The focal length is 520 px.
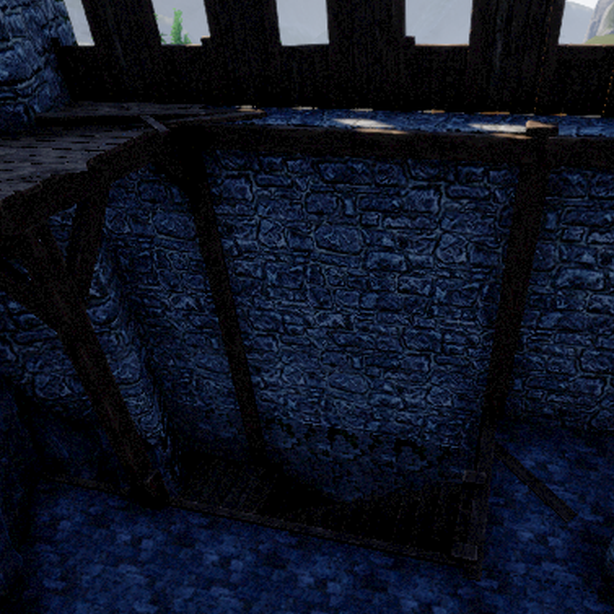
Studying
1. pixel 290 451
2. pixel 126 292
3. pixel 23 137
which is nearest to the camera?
pixel 23 137

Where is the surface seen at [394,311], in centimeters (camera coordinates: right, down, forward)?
(156, 13, 903)

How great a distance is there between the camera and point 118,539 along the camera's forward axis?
796 centimetres

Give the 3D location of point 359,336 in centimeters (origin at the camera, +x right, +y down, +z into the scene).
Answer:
(99, 58, 956)

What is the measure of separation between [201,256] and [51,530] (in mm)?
5160

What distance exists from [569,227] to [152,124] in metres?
5.87

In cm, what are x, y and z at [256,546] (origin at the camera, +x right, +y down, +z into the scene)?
(-76, 364, 755)

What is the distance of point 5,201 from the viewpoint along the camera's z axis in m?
5.76

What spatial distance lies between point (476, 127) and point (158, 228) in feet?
18.5

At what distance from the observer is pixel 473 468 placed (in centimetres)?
1023

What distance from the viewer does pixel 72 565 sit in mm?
7654

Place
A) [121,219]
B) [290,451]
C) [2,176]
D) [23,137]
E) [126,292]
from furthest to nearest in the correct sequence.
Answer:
[290,451], [126,292], [121,219], [23,137], [2,176]

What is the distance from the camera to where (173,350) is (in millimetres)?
11457

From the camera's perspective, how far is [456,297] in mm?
8471

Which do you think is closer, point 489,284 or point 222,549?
point 222,549

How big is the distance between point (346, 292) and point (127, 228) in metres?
4.14

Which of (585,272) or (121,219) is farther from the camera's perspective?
(121,219)

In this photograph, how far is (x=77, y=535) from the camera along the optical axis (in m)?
8.14

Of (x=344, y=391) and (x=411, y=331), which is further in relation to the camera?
(x=344, y=391)

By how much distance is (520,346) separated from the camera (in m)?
8.48

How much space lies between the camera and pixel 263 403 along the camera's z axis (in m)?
11.4

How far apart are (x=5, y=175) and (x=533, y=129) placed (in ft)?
20.4

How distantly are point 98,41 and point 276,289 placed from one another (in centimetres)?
475
